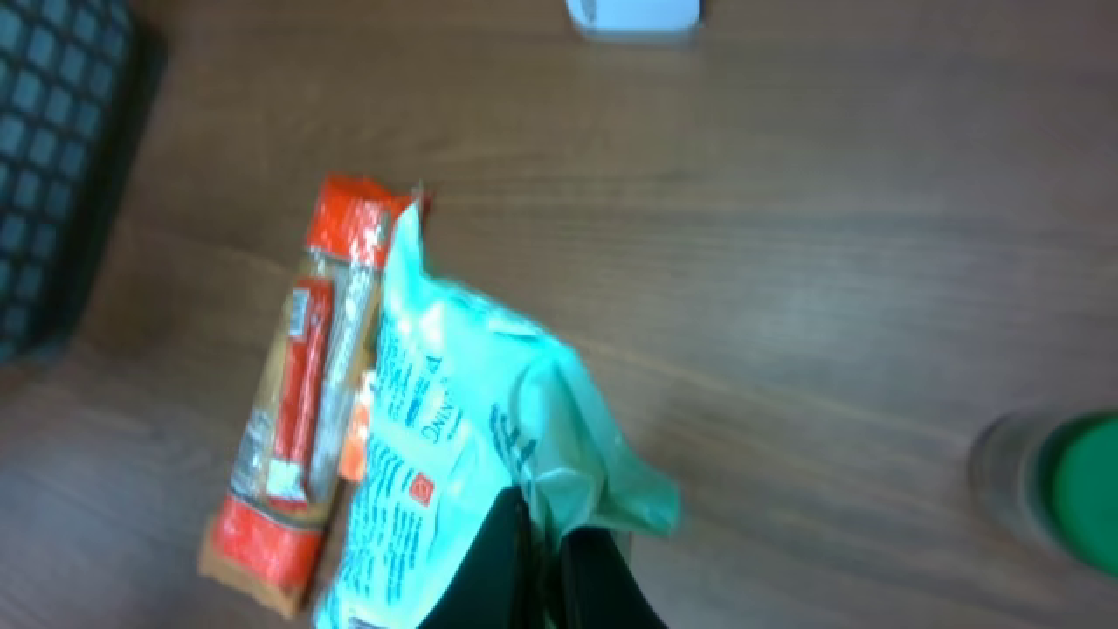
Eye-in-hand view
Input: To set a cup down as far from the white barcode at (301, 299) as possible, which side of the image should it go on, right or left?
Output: right
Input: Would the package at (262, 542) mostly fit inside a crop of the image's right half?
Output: no
